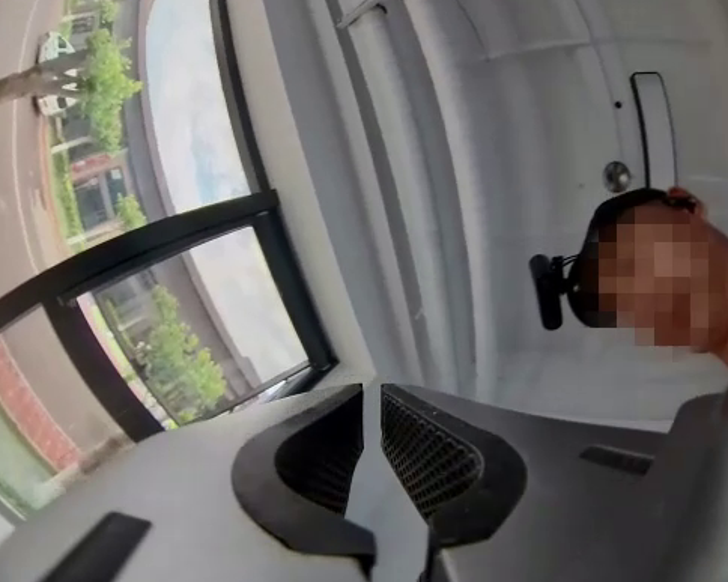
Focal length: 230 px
Need depth of the spot at (530,170) from the camera. In cm, please. Return JSON.
Answer:
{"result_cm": 138.8}
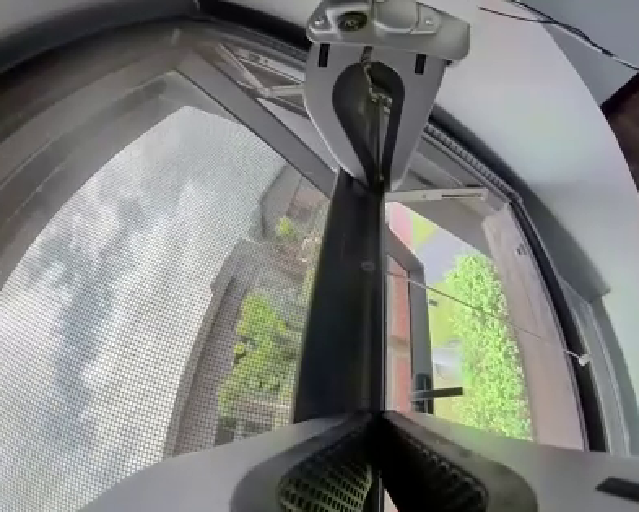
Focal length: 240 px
Need depth of the spot at (566,329) from the camera. In cm, please. Return JSON.
Answer:
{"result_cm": 26.9}
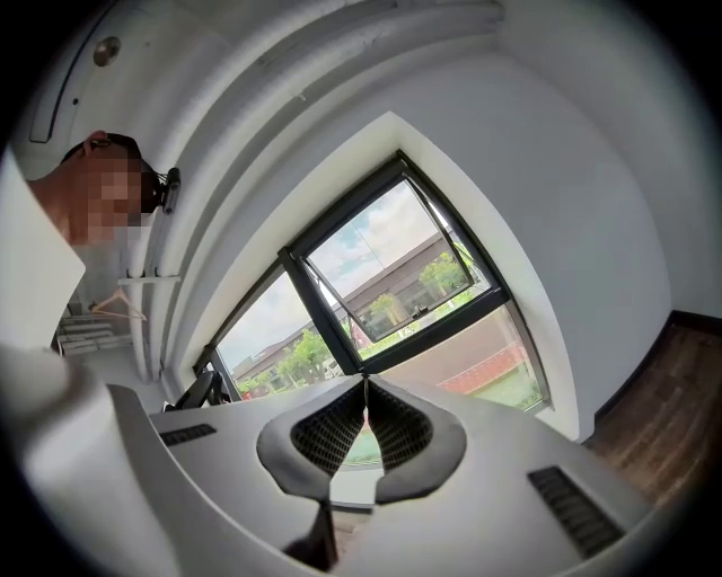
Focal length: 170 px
Need depth of the spot at (493,361) from the camera. In cm, please. Return JSON.
Answer:
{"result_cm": 78.0}
